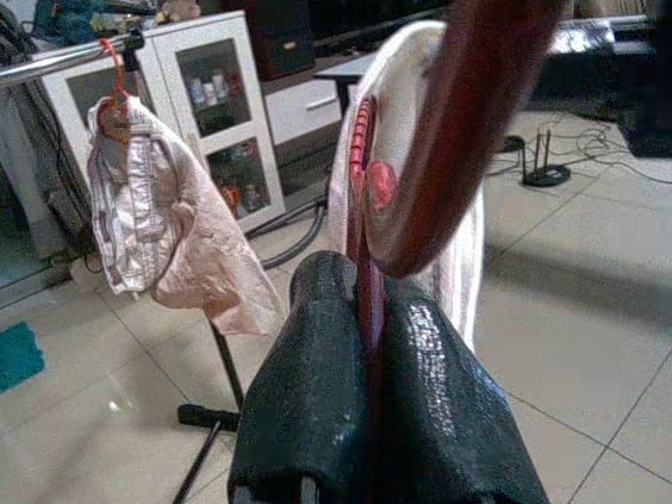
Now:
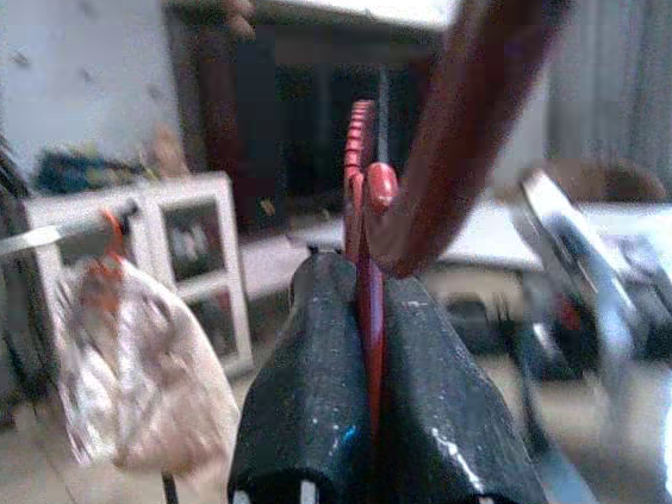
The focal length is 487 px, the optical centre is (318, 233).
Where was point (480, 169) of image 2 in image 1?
on the gripper
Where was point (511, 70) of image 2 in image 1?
on the gripper
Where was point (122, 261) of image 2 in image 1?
[128, 97]
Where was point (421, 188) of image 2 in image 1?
on the gripper
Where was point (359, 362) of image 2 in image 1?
on the gripper
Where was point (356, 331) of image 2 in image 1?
on the gripper
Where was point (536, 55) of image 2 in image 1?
on the gripper
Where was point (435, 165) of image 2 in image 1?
on the gripper
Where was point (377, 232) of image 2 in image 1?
on the gripper
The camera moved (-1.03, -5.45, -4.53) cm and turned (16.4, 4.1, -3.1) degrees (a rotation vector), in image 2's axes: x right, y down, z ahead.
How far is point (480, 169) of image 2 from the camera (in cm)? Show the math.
Match in image 1: it moves with the camera, so can't triangulate
Depth by eye ≈ 5.6 cm
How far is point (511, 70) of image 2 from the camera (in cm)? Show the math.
Match in image 1: it moves with the camera, so can't triangulate
Depth by eye ≈ 5.2 cm
